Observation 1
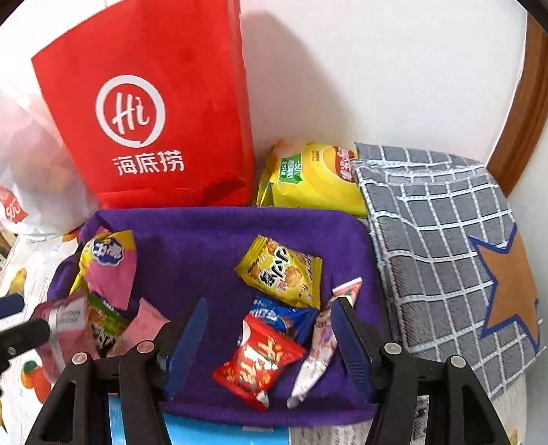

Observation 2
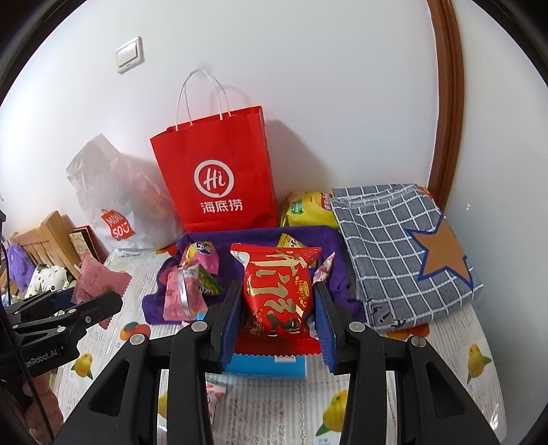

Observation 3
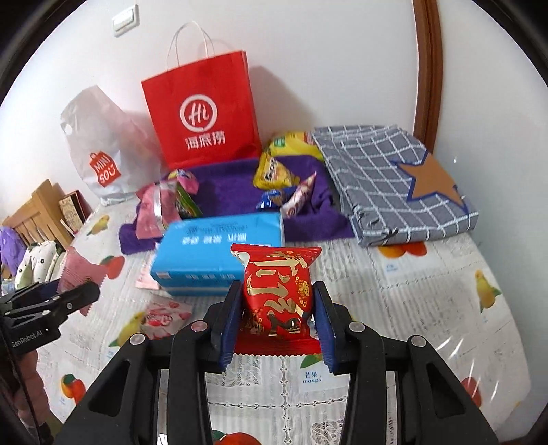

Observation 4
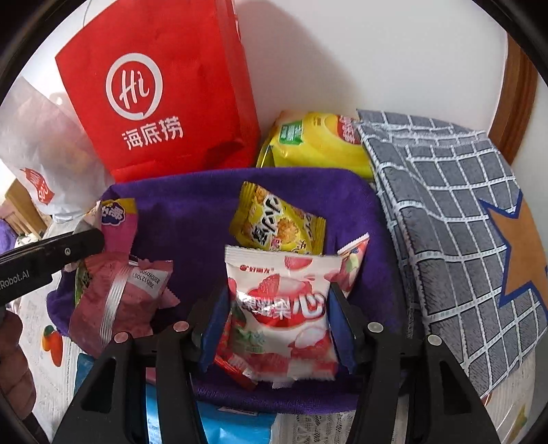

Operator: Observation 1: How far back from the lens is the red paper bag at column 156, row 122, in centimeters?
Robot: Roughly 19.7 cm
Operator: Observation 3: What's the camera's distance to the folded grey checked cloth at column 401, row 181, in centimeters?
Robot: Roughly 34.5 cm
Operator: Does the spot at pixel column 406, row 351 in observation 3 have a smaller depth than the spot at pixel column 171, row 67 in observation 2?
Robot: Yes
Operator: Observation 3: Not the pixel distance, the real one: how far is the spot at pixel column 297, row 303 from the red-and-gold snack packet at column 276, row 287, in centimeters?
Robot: Roughly 1.3 cm
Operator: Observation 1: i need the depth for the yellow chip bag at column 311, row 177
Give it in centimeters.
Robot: Roughly 28.0 cm
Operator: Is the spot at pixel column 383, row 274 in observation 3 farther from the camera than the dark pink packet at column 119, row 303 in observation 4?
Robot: Yes
